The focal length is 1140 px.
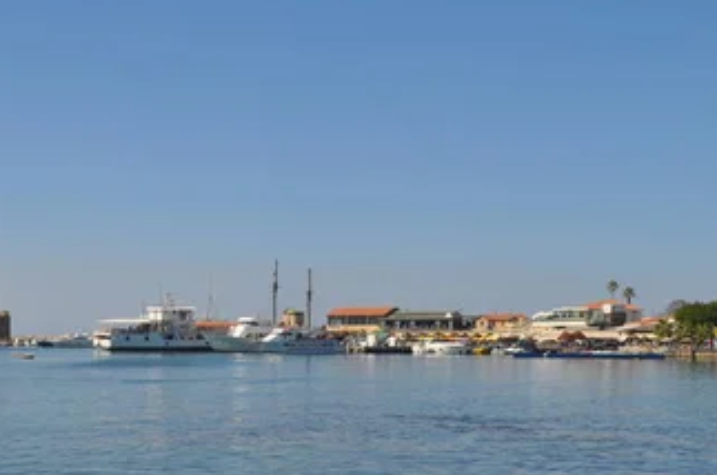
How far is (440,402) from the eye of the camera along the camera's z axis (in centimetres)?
7746

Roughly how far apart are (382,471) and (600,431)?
69.4 feet

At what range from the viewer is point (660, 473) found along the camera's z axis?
37473 millimetres

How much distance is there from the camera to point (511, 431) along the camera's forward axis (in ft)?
176

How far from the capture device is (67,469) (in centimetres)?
3515

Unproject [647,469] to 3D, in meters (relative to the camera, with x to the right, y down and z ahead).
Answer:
(9.63, 7.81, 38.74)

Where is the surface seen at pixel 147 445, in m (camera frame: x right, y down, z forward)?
(-8.26, 8.15, 43.69)

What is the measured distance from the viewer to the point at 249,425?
54697 mm

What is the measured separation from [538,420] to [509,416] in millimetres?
3464

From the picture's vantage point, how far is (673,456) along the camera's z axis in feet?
143

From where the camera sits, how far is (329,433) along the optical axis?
167 feet

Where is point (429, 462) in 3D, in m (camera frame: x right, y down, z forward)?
(2.45, 7.81, 39.32)

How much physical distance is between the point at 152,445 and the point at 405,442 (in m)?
10.5

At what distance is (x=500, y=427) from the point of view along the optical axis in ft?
184

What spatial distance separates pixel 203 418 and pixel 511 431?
16.1m

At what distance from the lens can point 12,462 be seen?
121 ft
